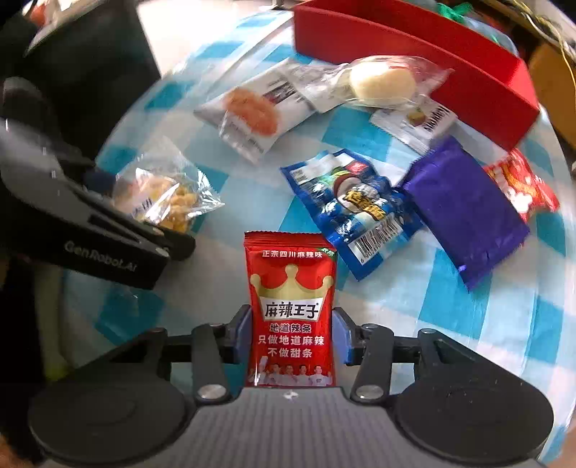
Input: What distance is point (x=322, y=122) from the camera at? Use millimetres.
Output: approx. 217 millimetres
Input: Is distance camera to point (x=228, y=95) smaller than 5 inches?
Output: no
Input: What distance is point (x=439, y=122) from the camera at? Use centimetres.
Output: approx. 19.6 centimetres
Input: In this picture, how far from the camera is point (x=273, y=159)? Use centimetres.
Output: approx. 20.4 centimetres
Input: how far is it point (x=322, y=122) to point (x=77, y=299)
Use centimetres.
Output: approx. 26.7 centimetres
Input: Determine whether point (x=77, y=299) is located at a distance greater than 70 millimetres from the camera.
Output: yes
